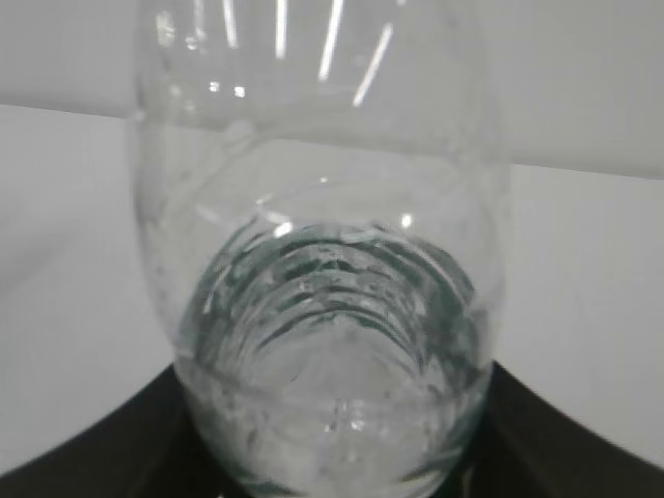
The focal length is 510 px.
### hey which is further back, pixel (14, 149) or pixel (612, 247)
pixel (14, 149)

### So how far away from us is pixel (531, 259) in this picture, in centimeters? Round it.
34

### Kindly provide the distance between pixel (14, 149) and pixel (531, 259). Use centimeters. Round it.
48

### Looking at this photo, what's the depth of pixel (107, 429), in centimeters? Round it.
7

